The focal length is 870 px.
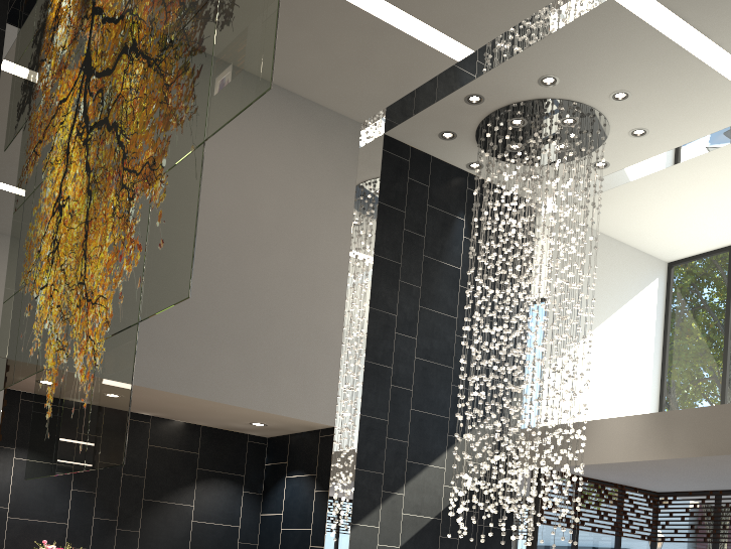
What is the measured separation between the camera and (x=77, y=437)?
3.76 m

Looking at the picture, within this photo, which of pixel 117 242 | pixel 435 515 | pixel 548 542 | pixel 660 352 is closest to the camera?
pixel 117 242

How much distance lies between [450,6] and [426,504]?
4.60 meters

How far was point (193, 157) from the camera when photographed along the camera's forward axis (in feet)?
11.0

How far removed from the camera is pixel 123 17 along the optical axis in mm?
4402

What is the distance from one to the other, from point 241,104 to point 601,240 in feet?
30.4

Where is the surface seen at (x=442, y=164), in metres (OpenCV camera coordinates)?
(0.83, -1.13, 10.26)

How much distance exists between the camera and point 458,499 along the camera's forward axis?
9.37m

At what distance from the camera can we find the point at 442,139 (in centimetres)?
985

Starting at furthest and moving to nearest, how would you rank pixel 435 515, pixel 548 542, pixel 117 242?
1. pixel 548 542
2. pixel 435 515
3. pixel 117 242

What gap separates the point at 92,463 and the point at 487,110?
260 inches

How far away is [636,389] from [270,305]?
18.4 feet

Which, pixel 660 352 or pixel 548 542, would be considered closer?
pixel 548 542

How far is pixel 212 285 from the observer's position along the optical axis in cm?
812

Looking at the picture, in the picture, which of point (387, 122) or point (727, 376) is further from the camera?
point (727, 376)

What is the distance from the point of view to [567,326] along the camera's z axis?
28.7ft

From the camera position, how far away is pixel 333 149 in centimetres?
935

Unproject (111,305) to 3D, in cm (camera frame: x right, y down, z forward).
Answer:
(-108, 12, 374)

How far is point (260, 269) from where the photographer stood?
8.48m

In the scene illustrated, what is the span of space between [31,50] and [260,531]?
5.34m

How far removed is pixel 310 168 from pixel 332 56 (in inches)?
40.8

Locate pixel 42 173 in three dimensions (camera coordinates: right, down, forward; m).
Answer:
(-1.82, -0.55, 5.12)

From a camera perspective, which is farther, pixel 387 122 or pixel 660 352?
pixel 660 352
